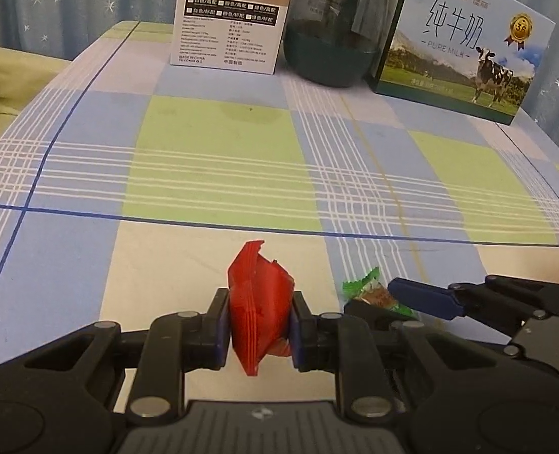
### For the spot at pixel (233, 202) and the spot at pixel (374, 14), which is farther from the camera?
spot at pixel (374, 14)

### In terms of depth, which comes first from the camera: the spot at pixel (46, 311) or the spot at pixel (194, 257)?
spot at pixel (46, 311)

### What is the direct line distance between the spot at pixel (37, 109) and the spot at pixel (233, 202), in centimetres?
23.0

